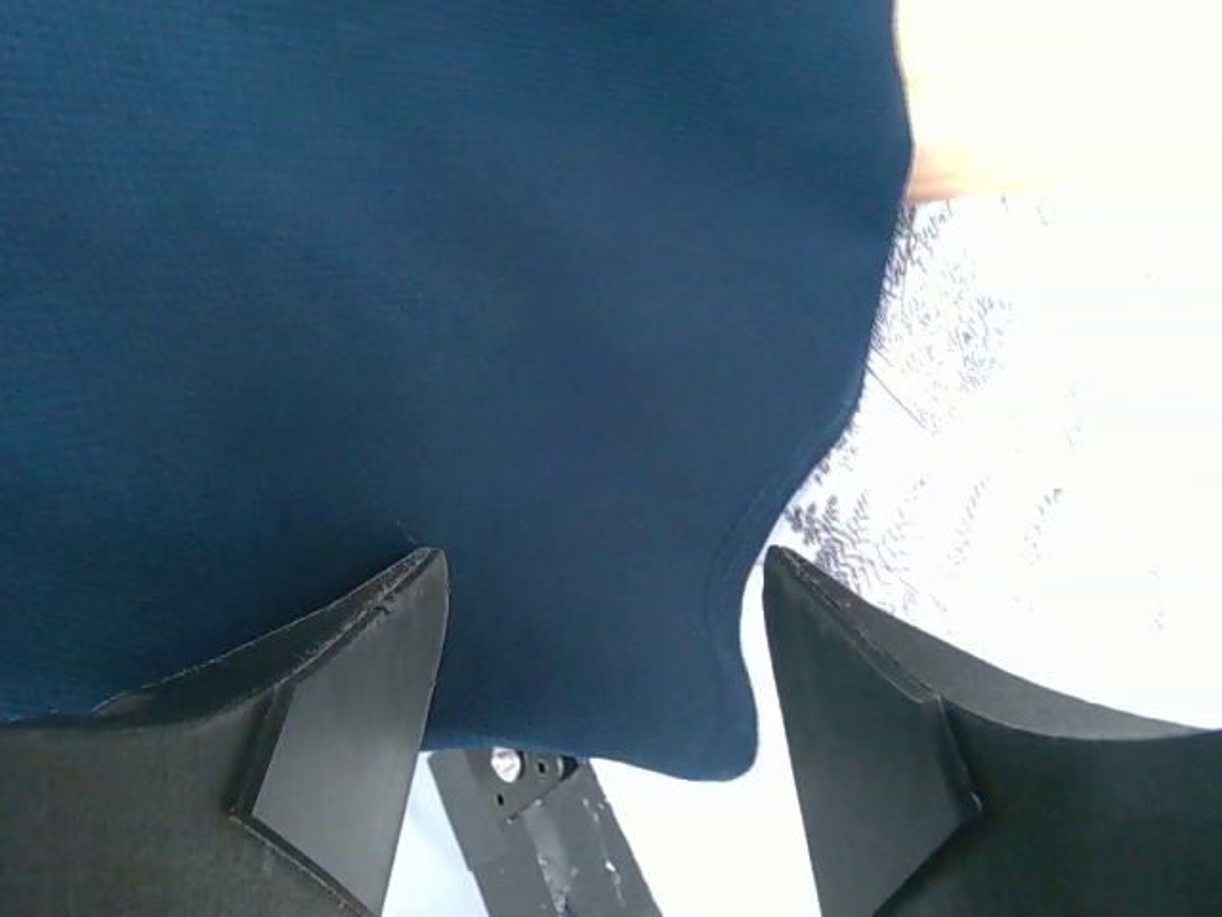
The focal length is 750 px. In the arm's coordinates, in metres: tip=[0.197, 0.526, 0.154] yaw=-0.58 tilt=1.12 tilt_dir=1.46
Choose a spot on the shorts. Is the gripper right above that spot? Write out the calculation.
Shorts: at (442, 287)
Where the gripper would land: (889, 542)
Error right in the picture ≈ -0.024 m
Error up in the picture ≈ 0.056 m
Picture right, in the arm's axes = (cos(yaw), sin(yaw)) = (cos(-0.58), sin(-0.58)) = (0.836, -0.548)
Picture up, in the arm's axes = (-sin(yaw), cos(yaw)) = (0.548, 0.836)
Move = error right · picture right + error up · picture up = -0.024 · (0.836, -0.548) + 0.056 · (0.548, 0.836) = (0.011, 0.060) m
Goal = tip + move = (0.197, 0.526) + (0.011, 0.060) = (0.208, 0.586) m
Distance to move = √(0.011² + 0.060²) = 0.061 m
Lined up (within 0.02 m)? 0.061 ≥ 0.02, so no
